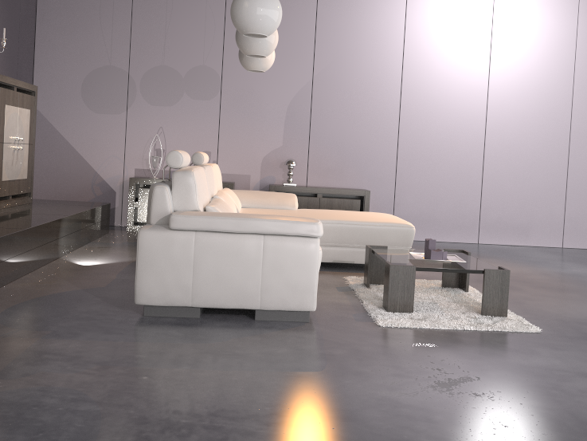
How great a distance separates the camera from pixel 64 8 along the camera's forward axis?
7.56 metres

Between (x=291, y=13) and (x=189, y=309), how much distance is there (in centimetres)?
487

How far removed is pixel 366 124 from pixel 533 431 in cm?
577

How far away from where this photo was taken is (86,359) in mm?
2888

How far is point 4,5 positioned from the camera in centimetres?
665

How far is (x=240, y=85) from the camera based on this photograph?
25.3 feet

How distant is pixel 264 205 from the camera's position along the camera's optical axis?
6.05 metres

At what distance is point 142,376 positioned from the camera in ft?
8.90

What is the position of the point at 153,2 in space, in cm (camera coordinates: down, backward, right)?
(-236, -759, -152)

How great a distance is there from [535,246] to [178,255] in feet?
18.3

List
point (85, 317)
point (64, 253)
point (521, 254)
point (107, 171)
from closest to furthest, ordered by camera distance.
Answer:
1. point (85, 317)
2. point (64, 253)
3. point (521, 254)
4. point (107, 171)

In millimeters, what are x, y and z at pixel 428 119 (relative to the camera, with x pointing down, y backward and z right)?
(-1140, -7850, 1526)

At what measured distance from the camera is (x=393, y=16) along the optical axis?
25.4 ft

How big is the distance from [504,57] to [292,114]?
250 centimetres

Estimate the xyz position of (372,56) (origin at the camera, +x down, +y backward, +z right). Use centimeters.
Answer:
(-183, -776, 88)

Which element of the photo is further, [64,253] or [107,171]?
[107,171]

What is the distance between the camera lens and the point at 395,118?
25.7 feet

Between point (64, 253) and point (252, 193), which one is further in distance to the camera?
point (252, 193)

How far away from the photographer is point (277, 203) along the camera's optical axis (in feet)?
19.9

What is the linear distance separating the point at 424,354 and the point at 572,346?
83 centimetres

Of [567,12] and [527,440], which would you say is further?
[567,12]

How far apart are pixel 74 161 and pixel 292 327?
4.89 meters

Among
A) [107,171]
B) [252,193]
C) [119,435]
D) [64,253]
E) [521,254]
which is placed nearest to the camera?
[119,435]
